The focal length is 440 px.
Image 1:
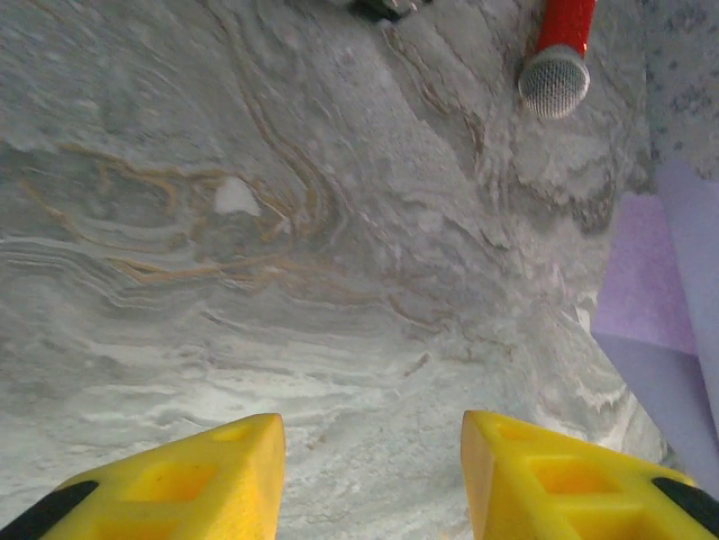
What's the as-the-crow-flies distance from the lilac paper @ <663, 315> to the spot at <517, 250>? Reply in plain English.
approx 0.118 metres
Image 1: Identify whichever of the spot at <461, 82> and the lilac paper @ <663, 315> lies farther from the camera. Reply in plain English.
The spot at <461, 82>, it's more distant.
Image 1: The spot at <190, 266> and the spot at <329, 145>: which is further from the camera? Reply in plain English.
The spot at <329, 145>.
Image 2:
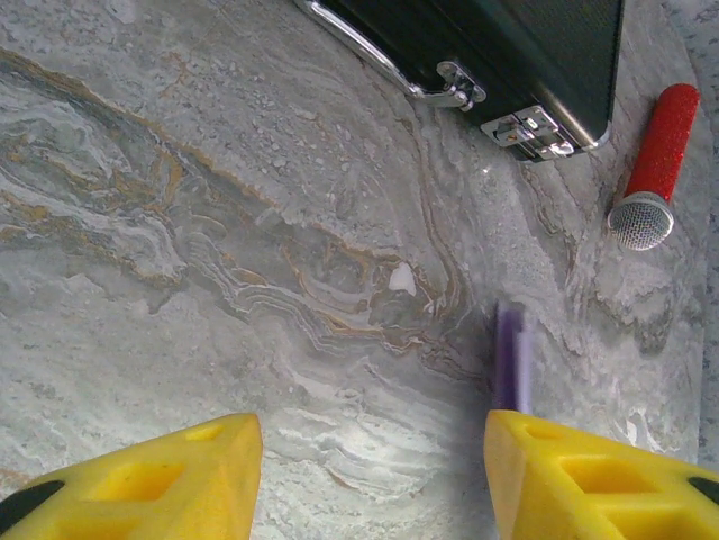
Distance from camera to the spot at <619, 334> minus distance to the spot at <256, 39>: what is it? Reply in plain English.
Looks like 0.237 metres.
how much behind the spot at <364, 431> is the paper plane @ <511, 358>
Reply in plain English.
By about 0.083 metres.
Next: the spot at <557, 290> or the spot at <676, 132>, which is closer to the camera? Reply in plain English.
That's the spot at <557, 290>.
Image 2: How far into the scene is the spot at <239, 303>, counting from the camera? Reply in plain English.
The depth is 0.195 metres.
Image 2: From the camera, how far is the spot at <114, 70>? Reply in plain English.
It's 0.165 metres away.
